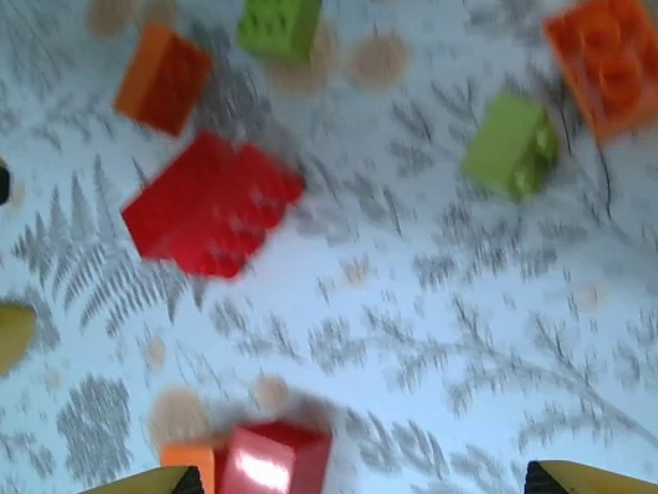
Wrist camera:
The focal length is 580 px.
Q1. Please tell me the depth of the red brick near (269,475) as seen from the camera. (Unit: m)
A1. I'd estimate 0.226 m.

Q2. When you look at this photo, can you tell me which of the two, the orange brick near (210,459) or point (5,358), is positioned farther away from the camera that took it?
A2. The orange brick near (210,459) is farther.

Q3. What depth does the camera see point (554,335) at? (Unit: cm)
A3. It's about 21.4 cm away.

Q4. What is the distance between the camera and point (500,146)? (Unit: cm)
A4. 20.2 cm.

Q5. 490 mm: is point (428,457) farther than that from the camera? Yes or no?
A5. No

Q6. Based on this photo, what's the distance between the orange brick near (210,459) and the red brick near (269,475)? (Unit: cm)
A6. Looks like 3.0 cm.

